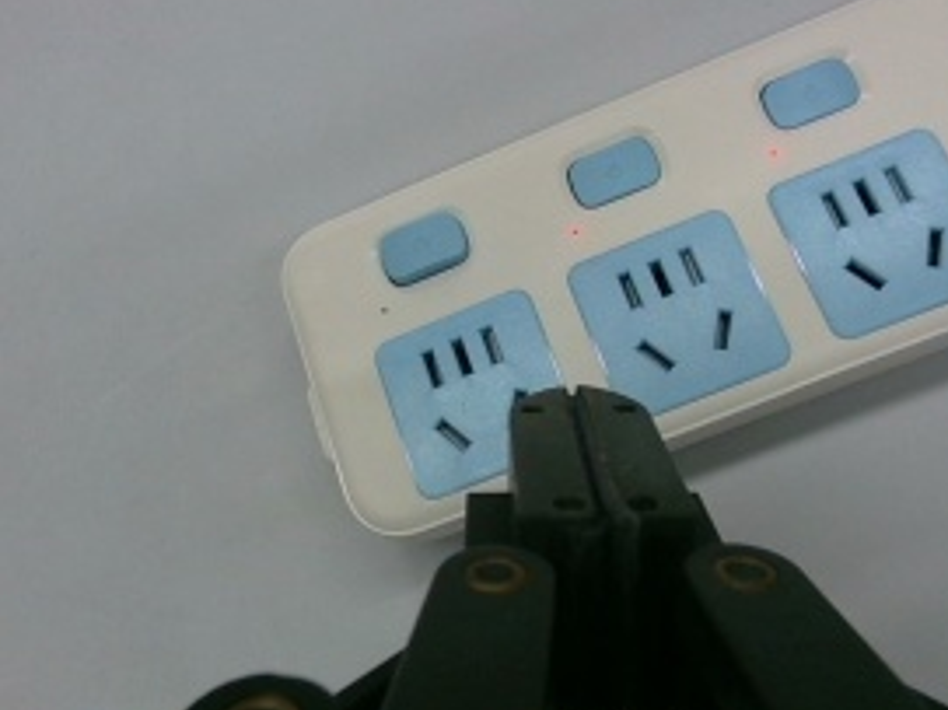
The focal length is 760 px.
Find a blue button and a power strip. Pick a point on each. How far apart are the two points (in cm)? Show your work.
Blue button: at (816, 92), depth: about 15.1 cm
Power strip: at (872, 183), depth: about 14.6 cm
Difference in the image plane: about 2.2 cm
Depth difference = 15.1 - 14.6 = 0.5 cm
Straight-line distance = sqrt(difference in the image plane^2 + depth difference^2) = sqrt(2.2^2 + 0.5^2) = 2.3 cm
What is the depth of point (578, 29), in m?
0.198
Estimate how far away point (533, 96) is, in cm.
19.6
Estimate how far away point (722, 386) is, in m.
0.143
